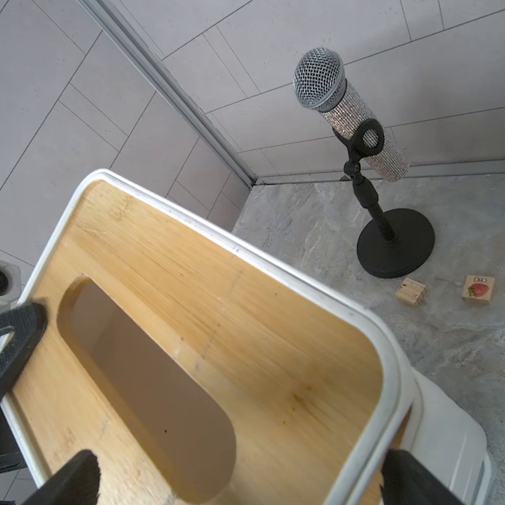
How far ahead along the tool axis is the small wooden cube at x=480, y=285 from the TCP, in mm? 307 millimetres forward.
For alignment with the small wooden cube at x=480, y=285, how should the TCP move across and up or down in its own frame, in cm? Go 30.5 centimetres right and 10.2 centimetres down.
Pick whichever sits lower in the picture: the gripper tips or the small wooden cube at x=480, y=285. In the picture, the gripper tips appear lower than the small wooden cube at x=480, y=285.
